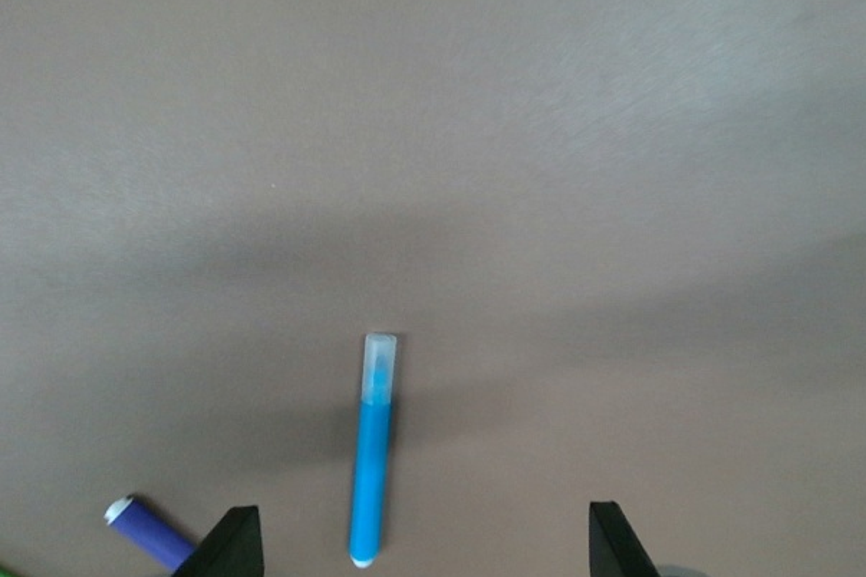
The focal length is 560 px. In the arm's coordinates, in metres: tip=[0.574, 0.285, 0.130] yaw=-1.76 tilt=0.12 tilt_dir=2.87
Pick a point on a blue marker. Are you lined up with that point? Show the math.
Blue marker: at (378, 345)
Spot straight below the gripper: (442, 365)
Offset right in the picture ≈ -0.032 m
Offset up in the picture ≈ 0.013 m
Picture right, in the arm's axes = (cos(yaw), sin(yaw)) = (cos(-1.76), sin(-1.76)) = (-0.188, -0.982)
Picture up, in the arm's axes = (-sin(yaw), cos(yaw)) = (0.982, -0.188)
Move = offset right × picture right + offset up × picture up = -0.032 × (-0.188, -0.982) + 0.013 × (0.982, -0.188) = (0.019, 0.029) m
New position = tip + move = (0.574, 0.285) + (0.019, 0.029) = (0.593, 0.314) m
Distance to move = √(0.019² + 0.029²) = 0.035 m
Lined up (within 0.02 m)? 0.035 ≥ 0.02, so no
